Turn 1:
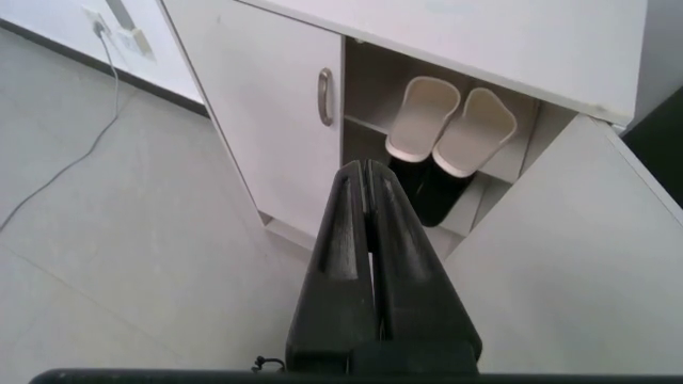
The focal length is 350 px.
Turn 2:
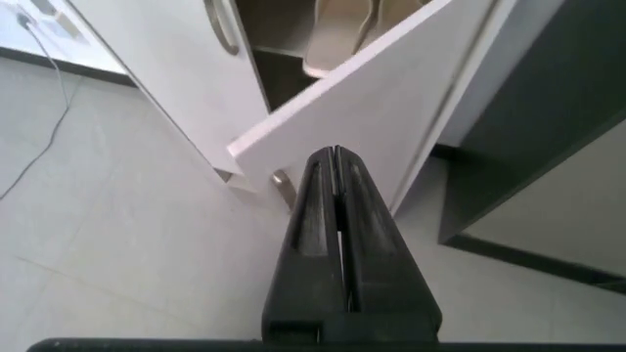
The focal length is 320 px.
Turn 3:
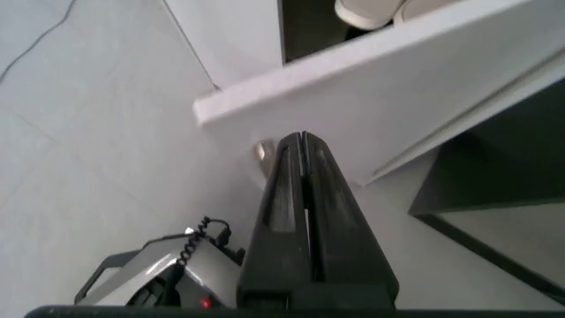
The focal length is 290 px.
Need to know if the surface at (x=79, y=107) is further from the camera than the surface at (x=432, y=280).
Yes.
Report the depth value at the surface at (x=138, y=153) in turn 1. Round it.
About 134 cm.
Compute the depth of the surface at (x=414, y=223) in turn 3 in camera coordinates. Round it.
About 85 cm.
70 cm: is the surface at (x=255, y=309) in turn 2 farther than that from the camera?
Yes.
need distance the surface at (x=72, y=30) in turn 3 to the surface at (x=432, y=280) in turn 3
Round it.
About 157 cm.
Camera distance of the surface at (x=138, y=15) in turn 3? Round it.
About 112 cm.
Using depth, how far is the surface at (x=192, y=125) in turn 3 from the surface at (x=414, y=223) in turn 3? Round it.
About 78 cm.
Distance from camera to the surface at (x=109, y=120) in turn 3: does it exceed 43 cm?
Yes.
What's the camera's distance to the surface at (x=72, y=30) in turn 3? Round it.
About 116 cm.
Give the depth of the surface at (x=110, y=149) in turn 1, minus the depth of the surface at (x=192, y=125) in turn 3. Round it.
36 cm.
